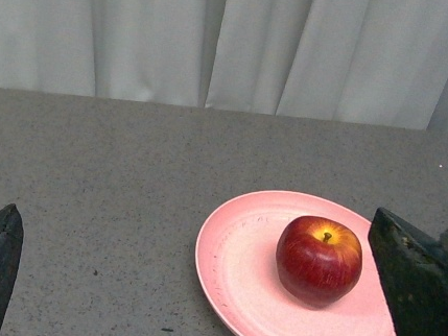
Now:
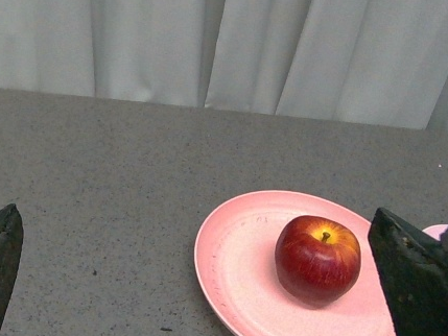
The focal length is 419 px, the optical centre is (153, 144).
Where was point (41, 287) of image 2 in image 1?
[41, 287]
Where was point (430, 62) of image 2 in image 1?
[431, 62]
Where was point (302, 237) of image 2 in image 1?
[303, 237]
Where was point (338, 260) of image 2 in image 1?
[340, 260]
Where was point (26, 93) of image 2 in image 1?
[27, 93]
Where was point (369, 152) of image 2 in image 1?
[369, 153]
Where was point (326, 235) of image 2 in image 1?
[327, 235]
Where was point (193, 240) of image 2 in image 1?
[194, 240]
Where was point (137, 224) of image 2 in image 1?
[138, 224]
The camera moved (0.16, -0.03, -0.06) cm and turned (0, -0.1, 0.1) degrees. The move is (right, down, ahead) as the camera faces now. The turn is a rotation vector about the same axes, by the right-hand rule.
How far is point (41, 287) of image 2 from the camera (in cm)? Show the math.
Match in image 1: (41, 287)
Lens distortion: small
With the camera's turn undone = (41, 287) rotated by (0, 0.1, -0.1) degrees = (42, 287)
Parallax in x = 42 − 41 = 1 px, too small to triangulate
Depth ≈ 41.5 cm
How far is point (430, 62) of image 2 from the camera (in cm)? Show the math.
Match in image 1: (431, 62)
Lens distortion: small
With the camera's turn undone = (431, 62) rotated by (0, 0.1, -0.1) degrees = (432, 61)
Parallax in x = 432 − 430 = 2 px, too small to triangulate
Depth ≈ 67.1 cm
